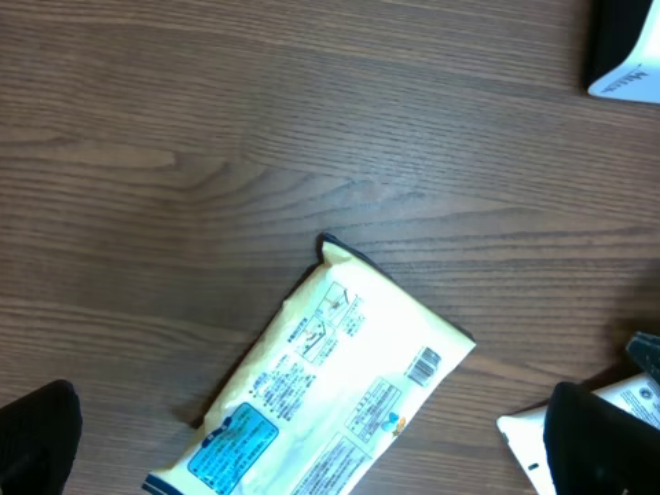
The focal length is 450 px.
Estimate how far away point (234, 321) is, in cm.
34.1
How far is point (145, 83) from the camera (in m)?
0.325
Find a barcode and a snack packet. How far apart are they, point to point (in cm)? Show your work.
Barcode: at (428, 362), depth ≈ 31.0 cm
Snack packet: at (354, 355), depth ≈ 31.8 cm
Difference in the image plane ≈ 5.1 cm
Depth difference = 31.8 − 31.0 = 0.8 cm
Straight-line distance = √(difference in the image plane² + depth difference²) = √(5.1² + 0.8²) = 5.2 cm
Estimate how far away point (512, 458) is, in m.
0.362
